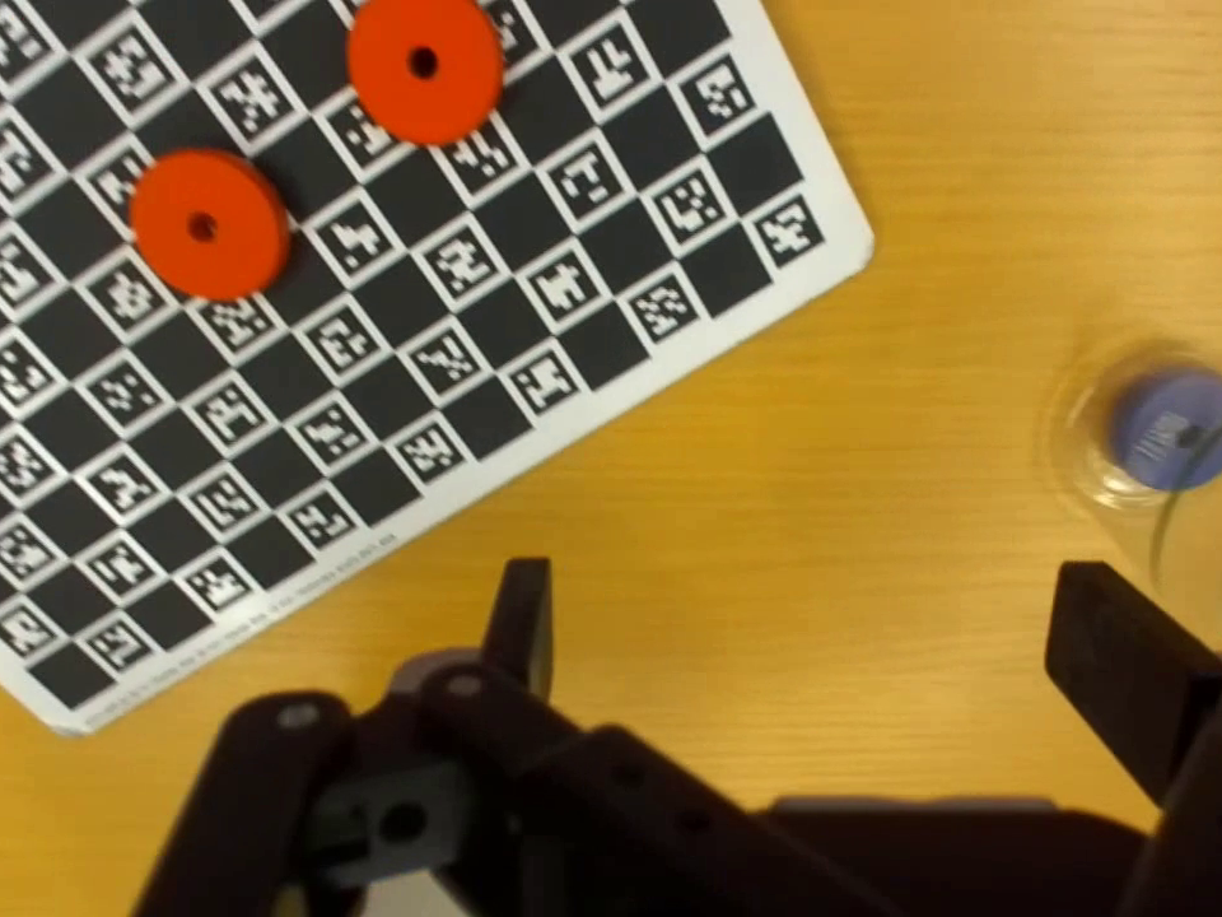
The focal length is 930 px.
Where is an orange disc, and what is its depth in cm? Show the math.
Location: (424, 42)
Edges: (349, 72), (503, 72)
Span in pixels = 503 - 349 = 154 px
True span ~ 3.6 cm
Depth = focal length * true span / span in pixels = 930 * 3.6 / 154 = 21.7 cm
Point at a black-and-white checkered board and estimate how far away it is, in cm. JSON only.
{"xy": [119, 460], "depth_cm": 26.8}
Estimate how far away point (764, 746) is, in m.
0.323
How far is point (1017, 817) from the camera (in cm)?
9.5
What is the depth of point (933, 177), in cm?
25.7
